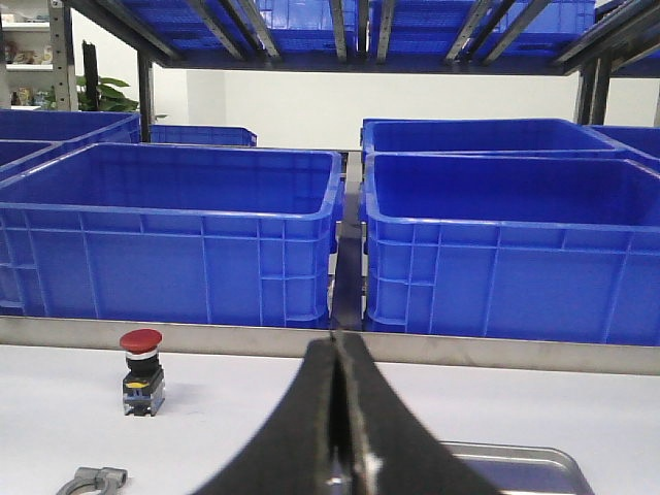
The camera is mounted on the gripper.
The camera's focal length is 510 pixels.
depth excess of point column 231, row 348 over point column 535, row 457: 0.18 m
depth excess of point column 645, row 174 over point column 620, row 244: 0.20 m
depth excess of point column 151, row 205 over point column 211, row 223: 0.32 m
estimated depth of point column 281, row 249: 0.57 m
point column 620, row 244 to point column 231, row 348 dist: 0.45 m
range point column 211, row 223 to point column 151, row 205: 0.37 m
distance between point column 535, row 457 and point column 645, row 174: 0.50 m
